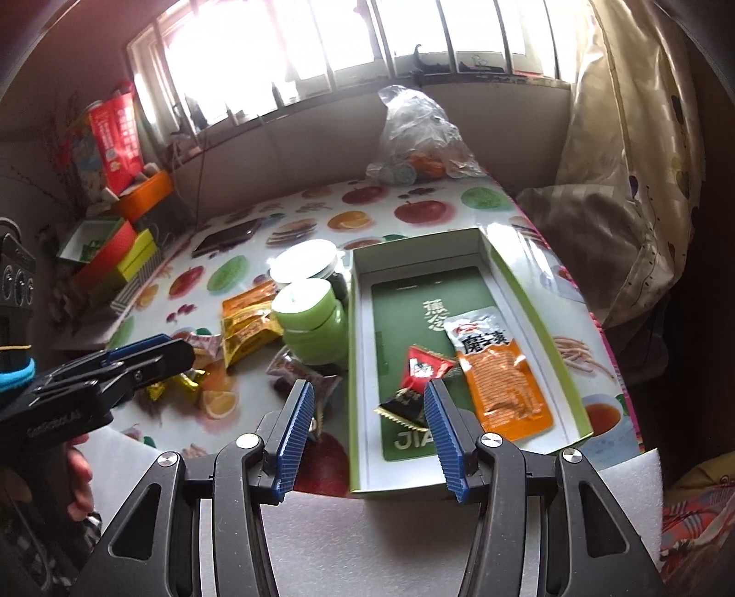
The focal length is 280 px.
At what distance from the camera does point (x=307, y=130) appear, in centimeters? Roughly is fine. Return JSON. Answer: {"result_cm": 56}
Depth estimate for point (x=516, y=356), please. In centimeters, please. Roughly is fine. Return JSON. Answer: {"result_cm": 20}
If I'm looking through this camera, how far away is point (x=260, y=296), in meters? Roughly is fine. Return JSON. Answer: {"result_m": 0.34}
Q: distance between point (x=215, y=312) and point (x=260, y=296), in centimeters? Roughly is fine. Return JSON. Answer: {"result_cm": 8}
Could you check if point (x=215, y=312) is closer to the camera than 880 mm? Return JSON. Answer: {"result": true}
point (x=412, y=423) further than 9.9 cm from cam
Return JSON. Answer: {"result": true}
